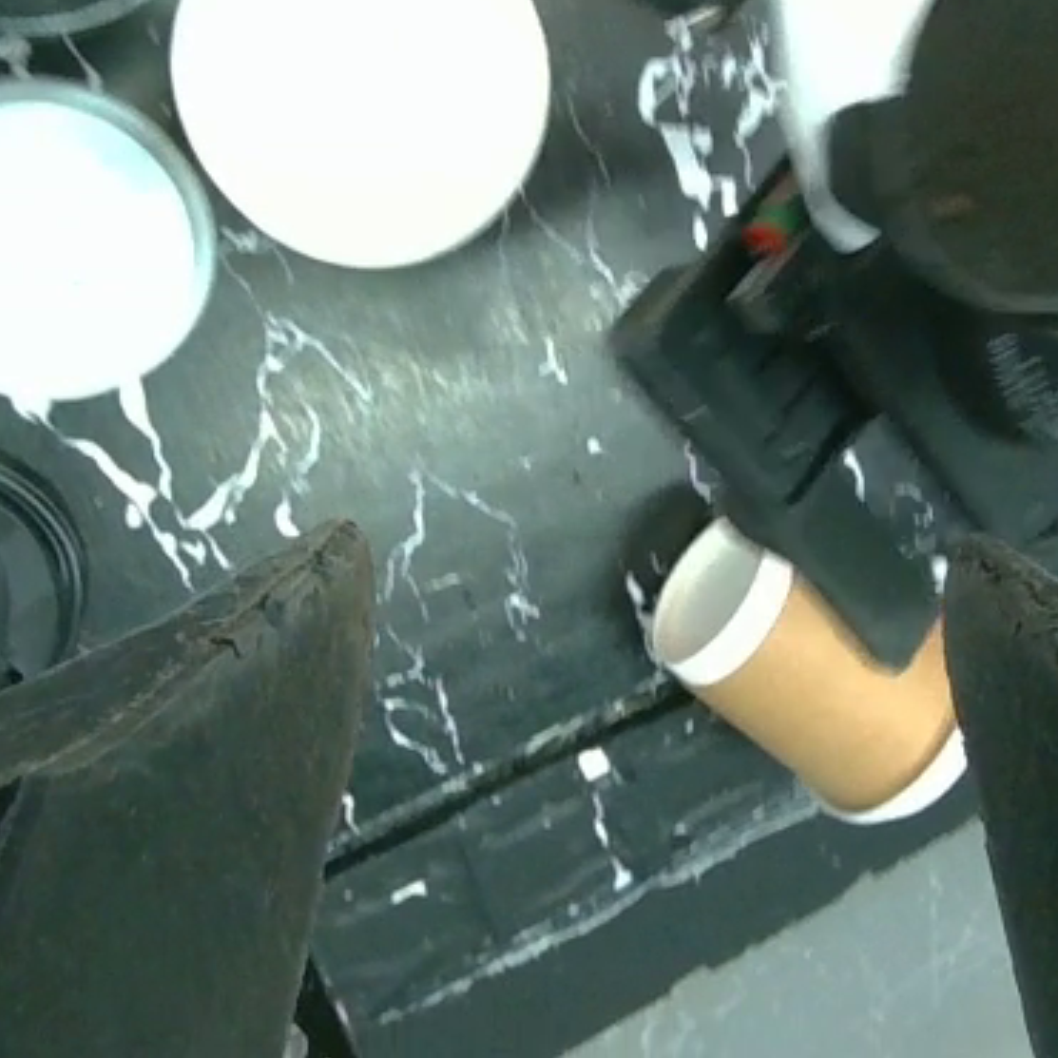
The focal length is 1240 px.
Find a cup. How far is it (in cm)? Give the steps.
Pixel: (751, 640)
Edge pixels: (688, 549), (956, 783)
Span in the image = √((956 - 688)² + (783 - 549)²) = 356 px
Physical span ≈ 12.2 cm
Depth = focal length · physical span / span in the image = 1240 · 12.2 / 356 = 42.5 cm
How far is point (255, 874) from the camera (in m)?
0.105
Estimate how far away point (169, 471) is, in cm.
37.9
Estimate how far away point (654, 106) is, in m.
0.420
